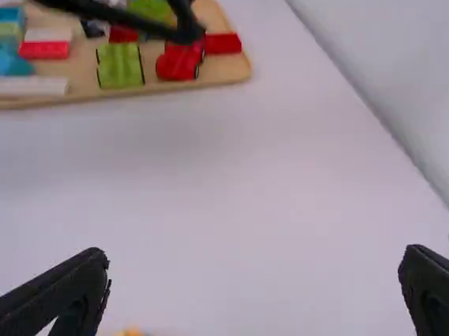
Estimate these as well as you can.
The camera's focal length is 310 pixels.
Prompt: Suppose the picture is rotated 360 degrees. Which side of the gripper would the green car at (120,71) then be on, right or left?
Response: Left

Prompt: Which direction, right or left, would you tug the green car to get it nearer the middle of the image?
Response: Right

